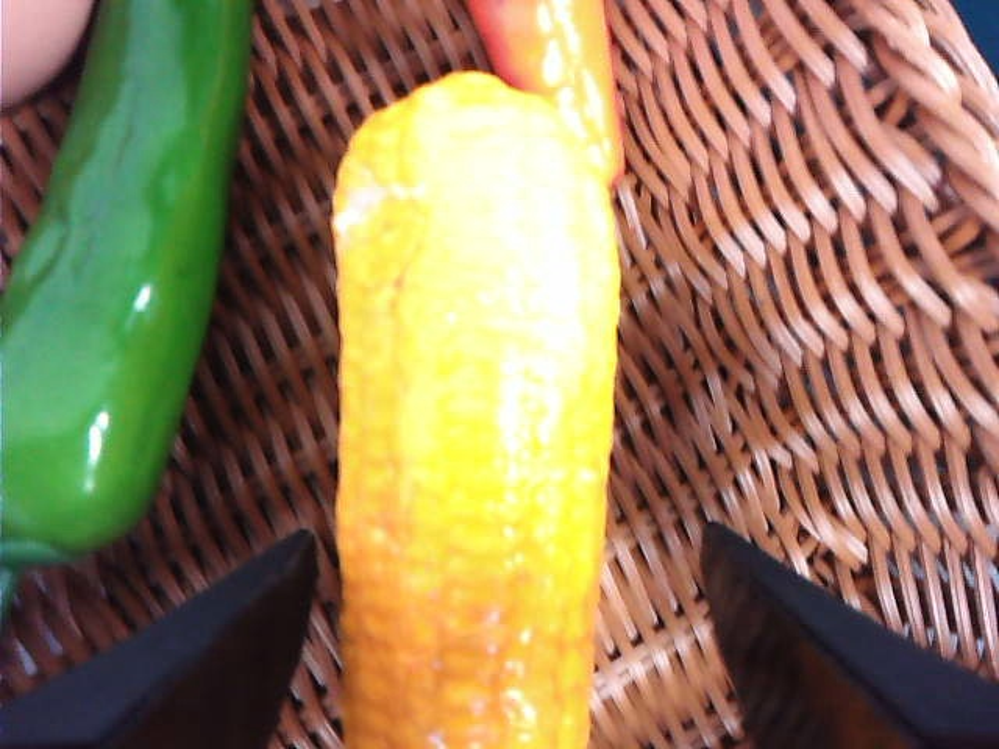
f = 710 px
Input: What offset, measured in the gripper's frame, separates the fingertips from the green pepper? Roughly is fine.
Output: Left by 67 millimeters, up by 39 millimeters and forward by 9 millimeters
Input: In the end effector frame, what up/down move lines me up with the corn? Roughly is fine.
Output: Up by 30 millimeters
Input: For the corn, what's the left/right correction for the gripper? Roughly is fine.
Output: Left by 6 millimeters
